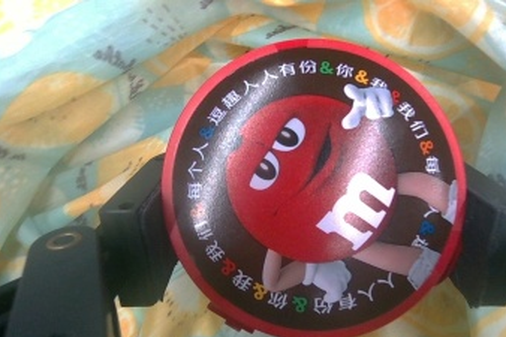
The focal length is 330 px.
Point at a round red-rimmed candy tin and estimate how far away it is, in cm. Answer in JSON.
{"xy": [313, 171], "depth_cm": 7.9}
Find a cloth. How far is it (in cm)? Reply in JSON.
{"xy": [84, 71], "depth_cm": 10.8}
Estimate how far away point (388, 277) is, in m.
0.08
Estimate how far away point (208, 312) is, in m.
0.12
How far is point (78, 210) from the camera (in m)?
0.13
